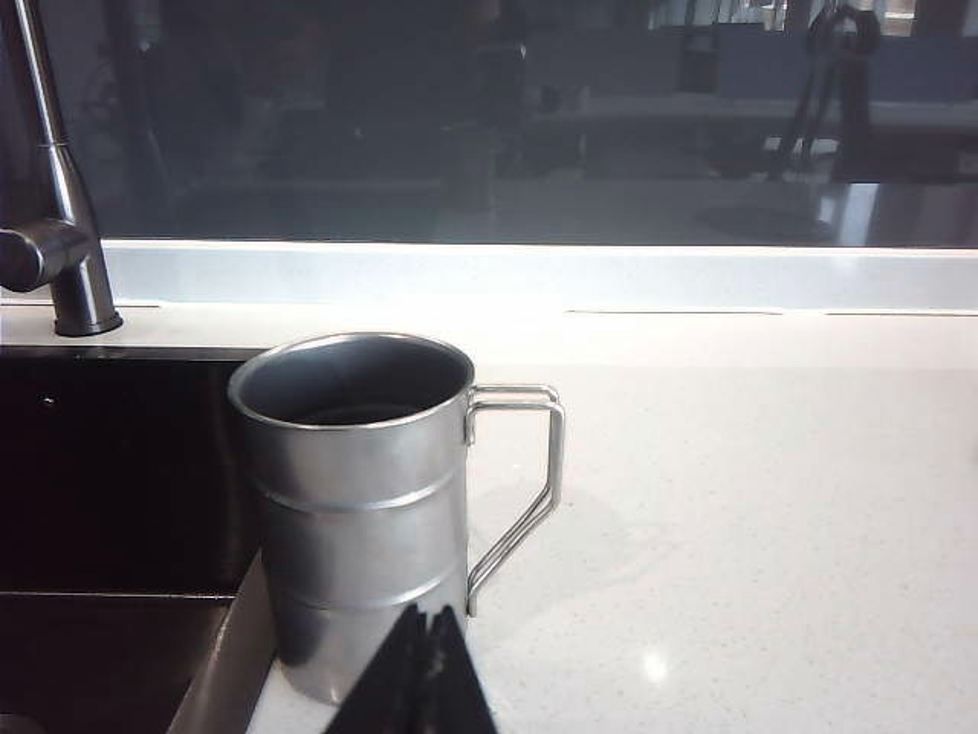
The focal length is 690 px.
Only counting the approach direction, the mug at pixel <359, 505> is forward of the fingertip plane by 85 millimetres.
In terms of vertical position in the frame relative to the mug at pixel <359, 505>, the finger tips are further down.
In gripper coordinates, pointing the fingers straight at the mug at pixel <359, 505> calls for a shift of 32 millimetres to the left and 56 millimetres down.
